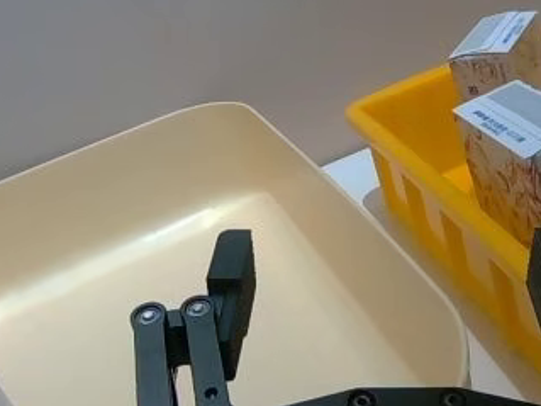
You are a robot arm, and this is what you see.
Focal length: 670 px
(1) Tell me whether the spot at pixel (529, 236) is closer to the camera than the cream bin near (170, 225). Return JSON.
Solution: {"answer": true}
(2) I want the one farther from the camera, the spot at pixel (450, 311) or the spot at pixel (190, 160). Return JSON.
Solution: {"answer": "spot at pixel (190, 160)"}
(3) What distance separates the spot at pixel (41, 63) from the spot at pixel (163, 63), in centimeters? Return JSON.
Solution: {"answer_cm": 7.5}
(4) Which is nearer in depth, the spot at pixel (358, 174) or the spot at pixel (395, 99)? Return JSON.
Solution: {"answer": "spot at pixel (395, 99)"}
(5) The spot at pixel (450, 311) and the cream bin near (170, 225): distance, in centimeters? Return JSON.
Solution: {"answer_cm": 29.6}
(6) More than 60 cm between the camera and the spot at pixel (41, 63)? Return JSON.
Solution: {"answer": false}
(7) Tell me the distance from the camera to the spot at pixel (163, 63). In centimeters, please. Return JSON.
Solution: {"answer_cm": 45.9}
